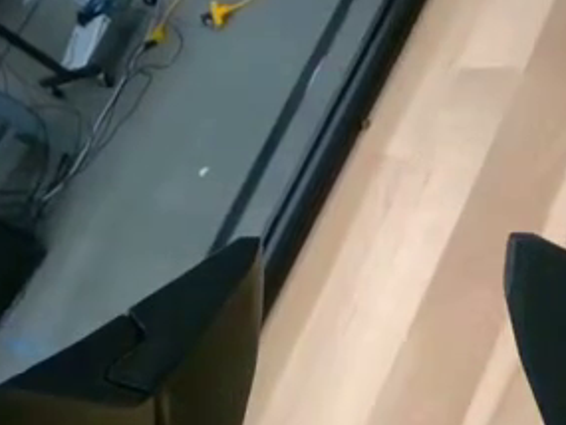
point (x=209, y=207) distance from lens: 7.0 feet.
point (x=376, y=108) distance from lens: 1.4 feet.
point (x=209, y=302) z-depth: 0.3 feet.
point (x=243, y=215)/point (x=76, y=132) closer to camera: Point (x=243, y=215).
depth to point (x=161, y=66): 9.5 feet.
